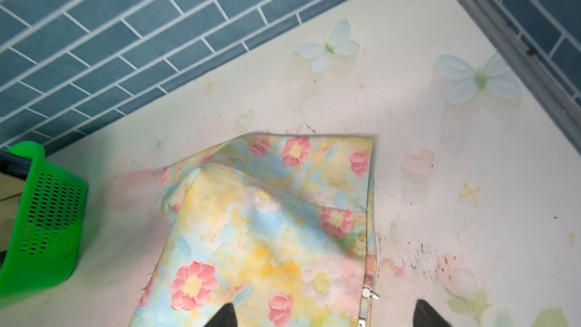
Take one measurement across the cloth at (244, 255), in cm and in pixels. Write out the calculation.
True size ≈ 24.7 cm
Opposite edges: (161, 254), (374, 257)
Apparent size = √((374 - 161)² + (257 - 254)²) = 213 px
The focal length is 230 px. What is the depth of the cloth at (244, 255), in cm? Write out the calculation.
Distance from the camera = focal length · true size / apparent size = 230 · 24.7 / 213 = 26.7 cm
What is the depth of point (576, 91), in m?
0.314
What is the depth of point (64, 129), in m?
0.548
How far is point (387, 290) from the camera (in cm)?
26.7
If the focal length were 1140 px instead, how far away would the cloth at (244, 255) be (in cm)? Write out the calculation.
Distance from the camera = focal length · true size / apparent size = 1140 · 24.7 / 213 = 132.2 cm
